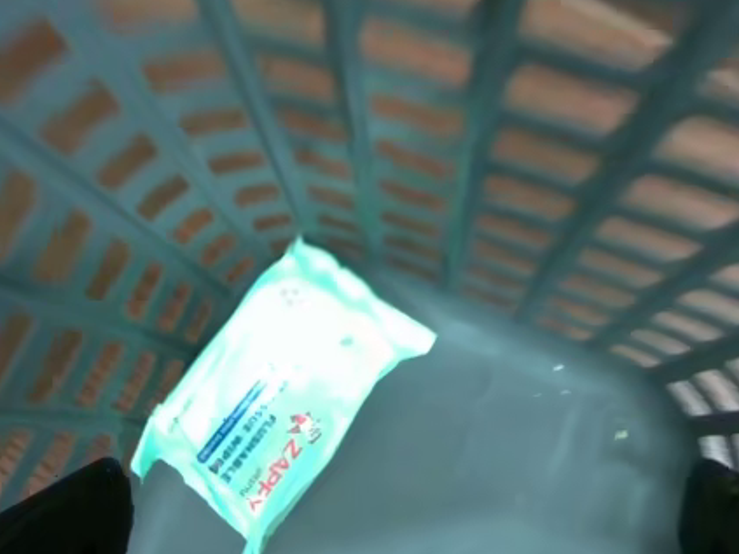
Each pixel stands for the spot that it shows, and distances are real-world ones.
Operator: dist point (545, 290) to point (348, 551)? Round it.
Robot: Around 14 cm, point to point.
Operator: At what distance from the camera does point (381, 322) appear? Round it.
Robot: The depth is 26 cm.
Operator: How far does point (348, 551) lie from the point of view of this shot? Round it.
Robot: Somewhere near 25 cm.
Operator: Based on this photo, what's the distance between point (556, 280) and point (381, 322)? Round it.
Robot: The distance is about 8 cm.
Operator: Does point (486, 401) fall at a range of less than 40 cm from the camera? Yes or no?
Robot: Yes
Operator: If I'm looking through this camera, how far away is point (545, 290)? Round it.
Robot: Its depth is about 21 cm.
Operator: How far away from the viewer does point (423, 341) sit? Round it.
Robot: 26 cm or so.
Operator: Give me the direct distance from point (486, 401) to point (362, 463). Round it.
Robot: Straight line: 6 cm.
